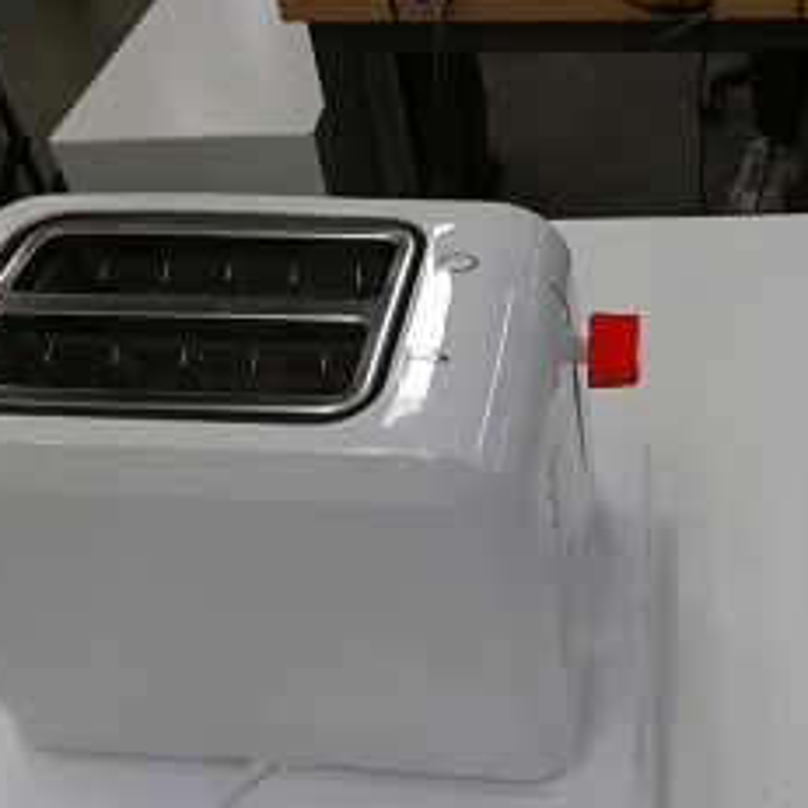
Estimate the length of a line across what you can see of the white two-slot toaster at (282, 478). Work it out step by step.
Physical span ≈ 22.6 cm
Edge pixels: (275, 765), (289, 202)
Apparent span = √((289 - 275)² + (765 - 202)²) = 563 px
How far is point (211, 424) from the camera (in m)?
0.326
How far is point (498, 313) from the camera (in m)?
0.360
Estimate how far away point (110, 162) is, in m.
1.535
